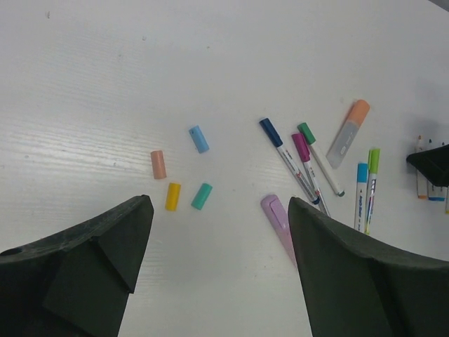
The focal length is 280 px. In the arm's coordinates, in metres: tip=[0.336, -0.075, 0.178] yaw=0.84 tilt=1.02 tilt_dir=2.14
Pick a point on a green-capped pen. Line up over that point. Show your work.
Green-capped pen: at (371, 184)
Going straight down, the gripper lands at: (162, 195)
Gap right in the image ≈ 0.320 m
Gap up in the image ≈ 0.018 m
Image right, in the arm's axes = (cos(yaw), sin(yaw)) = (cos(0.84), sin(0.84)) = (0.667, 0.745)
Image up, in the arm's axes = (-sin(yaw), cos(yaw)) = (-0.745, 0.667)
Move = gap right · image right + gap up · image up = 0.320 · (0.667, 0.745) + 0.018 · (-0.745, 0.667) = (0.200, 0.250) m
New position = tip + move = (0.336, -0.075) + (0.200, 0.250) = (0.536, 0.175) m
Distance to move = √(0.200² + 0.250²) = 0.320 m
Lined up before the move (within 0.02 m)? 0.320 ≥ 0.02, so no
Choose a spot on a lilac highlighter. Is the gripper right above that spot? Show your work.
Lilac highlighter: at (278, 219)
Going straight down, the gripper lands at: (162, 195)
Gap right in the image ≈ 0.143 m
Gap up in the image ≈ -0.029 m
Image right, in the arm's axes = (cos(yaw), sin(yaw)) = (cos(0.84), sin(0.84)) = (0.667, 0.745)
Image up, in the arm's axes = (-sin(yaw), cos(yaw)) = (-0.745, 0.667)
Move = gap right · image right + gap up · image up = 0.143 · (0.667, 0.745) + (-0.029) · (-0.745, 0.667) = (0.117, 0.087) m
New position = tip + move = (0.336, -0.075) + (0.117, 0.087) = (0.453, 0.012) m
Distance to move = √(0.117² + 0.087²) = 0.146 m
Lined up (within 0.02 m)? 0.146 ≥ 0.02, so no
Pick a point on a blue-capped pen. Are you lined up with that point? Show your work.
Blue-capped pen: at (361, 196)
Going straight down, the gripper lands at: (162, 195)
Gap right in the image ≈ 0.298 m
Gap up in the image ≈ 0.000 m
Image right, in the arm's axes = (cos(yaw), sin(yaw)) = (cos(0.84), sin(0.84)) = (0.667, 0.745)
Image up, in the arm's axes = (-sin(yaw), cos(yaw)) = (-0.745, 0.667)
Move = gap right · image right + gap up · image up = 0.298 · (0.667, 0.745) + 0.000 · (-0.745, 0.667) = (0.199, 0.222) m
New position = tip + move = (0.336, -0.075) + (0.199, 0.222) = (0.535, 0.147) m
Distance to move = √(0.199² + 0.222²) = 0.298 m
Lined up (within 0.02 m)? 0.298 ≥ 0.02, so no
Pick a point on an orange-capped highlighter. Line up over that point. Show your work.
Orange-capped highlighter: at (348, 132)
Going straight down, the gripper lands at: (162, 195)
Gap right in the image ≈ 0.264 m
Gap up in the image ≈ 0.094 m
Image right, in the arm's axes = (cos(yaw), sin(yaw)) = (cos(0.84), sin(0.84)) = (0.667, 0.745)
Image up, in the arm's axes = (-sin(yaw), cos(yaw)) = (-0.745, 0.667)
Move = gap right · image right + gap up · image up = 0.264 · (0.667, 0.745) + 0.094 · (-0.745, 0.667) = (0.106, 0.259) m
New position = tip + move = (0.336, -0.075) + (0.106, 0.259) = (0.442, 0.184) m
Distance to move = √(0.106² + 0.259²) = 0.280 m
Lined up before the move (within 0.02 m)? 0.280 ≥ 0.02, so no
